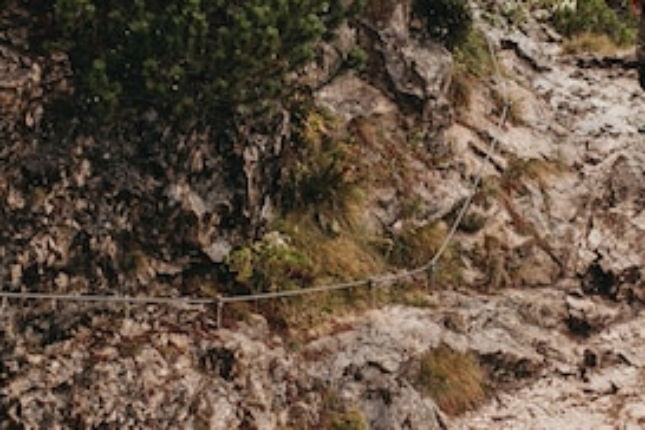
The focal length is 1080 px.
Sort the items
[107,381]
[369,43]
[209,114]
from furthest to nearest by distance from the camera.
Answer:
[369,43] → [209,114] → [107,381]

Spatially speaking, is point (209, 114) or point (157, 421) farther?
point (209, 114)

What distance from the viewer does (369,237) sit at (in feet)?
32.2

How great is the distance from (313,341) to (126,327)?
169cm

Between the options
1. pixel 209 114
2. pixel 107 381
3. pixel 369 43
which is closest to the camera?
pixel 107 381

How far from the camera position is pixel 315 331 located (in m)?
8.62

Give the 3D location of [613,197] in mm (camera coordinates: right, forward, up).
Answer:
(3180, 11589, 192)

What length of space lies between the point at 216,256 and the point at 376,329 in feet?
5.10

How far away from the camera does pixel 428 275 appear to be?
10012mm

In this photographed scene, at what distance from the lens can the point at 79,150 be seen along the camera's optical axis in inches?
293

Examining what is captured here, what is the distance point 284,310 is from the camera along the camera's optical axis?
853 cm

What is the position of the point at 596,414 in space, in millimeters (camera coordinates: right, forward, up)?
(2268, 8826, -1650)

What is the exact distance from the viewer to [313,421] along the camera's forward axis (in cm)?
804

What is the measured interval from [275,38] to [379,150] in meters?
3.67

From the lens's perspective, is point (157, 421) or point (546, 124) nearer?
point (157, 421)

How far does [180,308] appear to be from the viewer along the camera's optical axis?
309 inches

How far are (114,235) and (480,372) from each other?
362 centimetres

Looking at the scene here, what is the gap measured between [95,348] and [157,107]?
1.85m

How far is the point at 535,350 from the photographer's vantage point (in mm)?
9953

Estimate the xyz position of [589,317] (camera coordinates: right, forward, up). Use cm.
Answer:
(263, 1049, -101)

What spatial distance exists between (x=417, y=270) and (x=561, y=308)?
168 centimetres

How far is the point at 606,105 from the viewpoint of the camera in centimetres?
1298

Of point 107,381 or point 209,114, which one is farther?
point 209,114
